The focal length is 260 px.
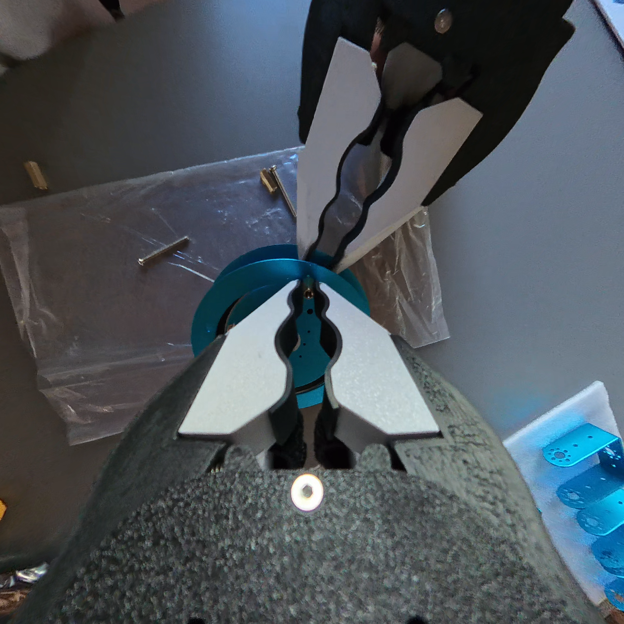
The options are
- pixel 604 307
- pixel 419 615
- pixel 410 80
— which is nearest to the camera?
pixel 419 615

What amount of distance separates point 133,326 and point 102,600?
188mm

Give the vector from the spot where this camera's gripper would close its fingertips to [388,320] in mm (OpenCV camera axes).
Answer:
(66, 22, 72)

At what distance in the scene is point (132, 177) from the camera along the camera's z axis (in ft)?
0.587

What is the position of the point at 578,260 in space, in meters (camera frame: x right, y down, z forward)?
(0.247, -0.048, 0.243)

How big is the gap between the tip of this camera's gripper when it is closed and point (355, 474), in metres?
0.111

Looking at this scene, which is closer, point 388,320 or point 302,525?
point 302,525

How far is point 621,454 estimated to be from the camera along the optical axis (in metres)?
0.250

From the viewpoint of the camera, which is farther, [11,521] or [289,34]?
[11,521]

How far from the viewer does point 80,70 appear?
16.5 cm

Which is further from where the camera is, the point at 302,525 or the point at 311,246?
the point at 311,246

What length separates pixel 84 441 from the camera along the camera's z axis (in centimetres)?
20.0

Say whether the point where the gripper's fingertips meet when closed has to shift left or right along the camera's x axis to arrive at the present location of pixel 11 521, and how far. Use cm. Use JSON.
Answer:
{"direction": "left", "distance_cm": 23.0}

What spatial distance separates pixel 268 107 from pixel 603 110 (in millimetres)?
282

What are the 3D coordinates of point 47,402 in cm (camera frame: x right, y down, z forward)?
(-19.4, 6.6, 19.3)

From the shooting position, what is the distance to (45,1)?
14.8 cm

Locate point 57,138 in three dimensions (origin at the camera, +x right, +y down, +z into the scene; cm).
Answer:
(-16.4, -11.2, 16.9)

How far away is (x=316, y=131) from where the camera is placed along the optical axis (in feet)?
0.390

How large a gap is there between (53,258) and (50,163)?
2.41 inches

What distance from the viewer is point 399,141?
12.0 cm

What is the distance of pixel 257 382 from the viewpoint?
0.077 meters

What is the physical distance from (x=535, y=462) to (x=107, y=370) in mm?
403

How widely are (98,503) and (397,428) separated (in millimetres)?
65

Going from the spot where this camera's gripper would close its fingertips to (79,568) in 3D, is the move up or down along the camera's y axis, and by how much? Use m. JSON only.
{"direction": "down", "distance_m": 0.058}

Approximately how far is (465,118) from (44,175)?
0.247 metres

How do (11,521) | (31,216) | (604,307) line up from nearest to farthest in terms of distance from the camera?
1. (31,216)
2. (11,521)
3. (604,307)

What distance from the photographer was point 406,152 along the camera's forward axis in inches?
4.67
